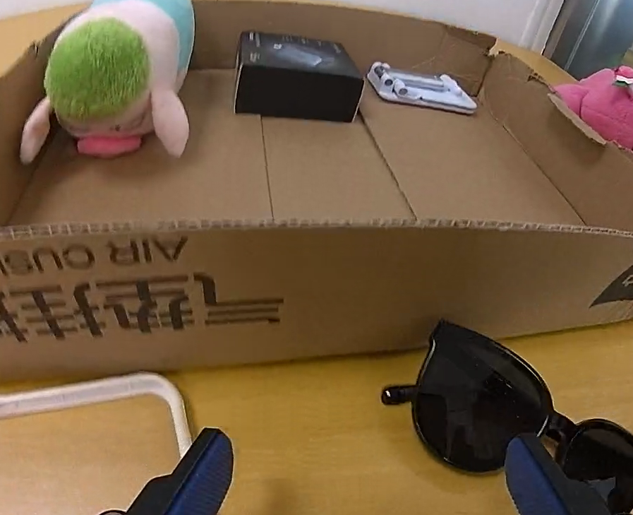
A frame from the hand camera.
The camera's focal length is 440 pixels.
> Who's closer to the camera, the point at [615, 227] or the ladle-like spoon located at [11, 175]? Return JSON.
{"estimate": null}
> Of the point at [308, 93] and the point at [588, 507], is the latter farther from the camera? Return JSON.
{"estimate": false}
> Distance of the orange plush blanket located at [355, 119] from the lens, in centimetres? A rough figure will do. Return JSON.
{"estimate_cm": null}
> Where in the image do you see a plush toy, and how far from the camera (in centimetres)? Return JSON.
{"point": [115, 71], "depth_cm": 20}
